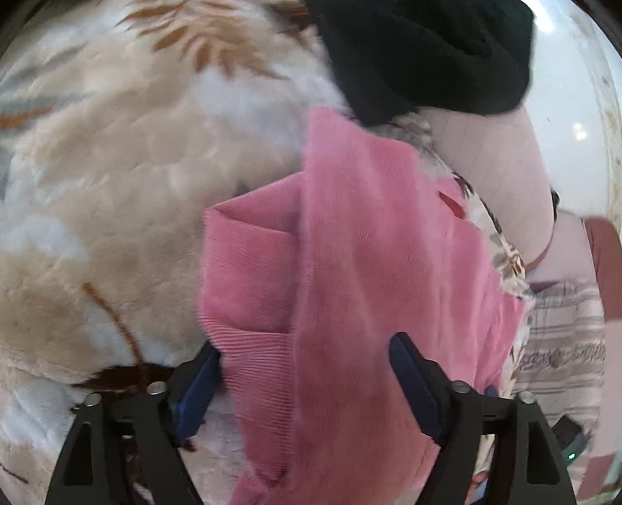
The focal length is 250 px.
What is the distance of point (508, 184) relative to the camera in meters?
0.330

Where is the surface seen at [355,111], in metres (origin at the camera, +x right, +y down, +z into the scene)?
(0.046, -0.145, 0.230)

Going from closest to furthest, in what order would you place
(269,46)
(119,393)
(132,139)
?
(119,393), (132,139), (269,46)

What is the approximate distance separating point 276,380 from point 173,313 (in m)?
0.067

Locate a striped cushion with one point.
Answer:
(564, 338)

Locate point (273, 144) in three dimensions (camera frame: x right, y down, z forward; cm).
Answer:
(-2.9, -8.5, 18.6)

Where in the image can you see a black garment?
(425,47)

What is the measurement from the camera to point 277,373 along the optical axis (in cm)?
10.3

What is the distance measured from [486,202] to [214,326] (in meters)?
0.443

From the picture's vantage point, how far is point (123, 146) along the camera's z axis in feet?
0.402

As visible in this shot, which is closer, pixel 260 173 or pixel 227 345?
pixel 227 345

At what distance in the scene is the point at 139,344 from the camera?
0.349ft

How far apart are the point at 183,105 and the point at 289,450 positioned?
22.6 centimetres

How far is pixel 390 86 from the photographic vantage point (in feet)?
0.739

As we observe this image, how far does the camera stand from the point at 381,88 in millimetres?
225

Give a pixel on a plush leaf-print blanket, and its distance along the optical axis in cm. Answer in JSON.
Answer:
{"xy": [114, 186], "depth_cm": 11.6}

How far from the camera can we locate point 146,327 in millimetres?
112

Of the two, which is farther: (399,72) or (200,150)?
(399,72)

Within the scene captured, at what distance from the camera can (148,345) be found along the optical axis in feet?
0.358

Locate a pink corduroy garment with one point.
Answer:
(372, 252)
